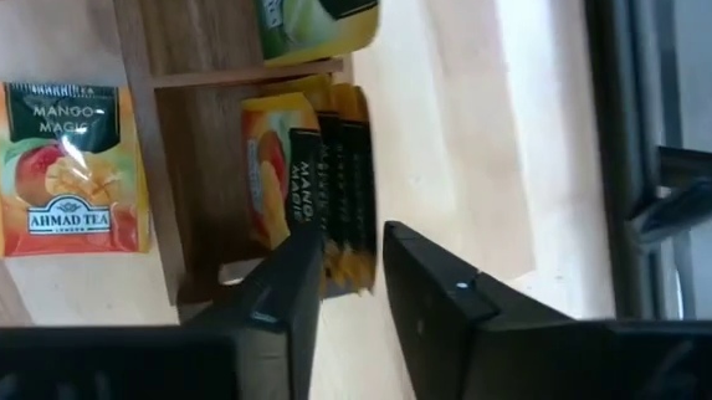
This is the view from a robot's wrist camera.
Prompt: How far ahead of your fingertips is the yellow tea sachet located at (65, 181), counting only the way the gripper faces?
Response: 6.8 centimetres

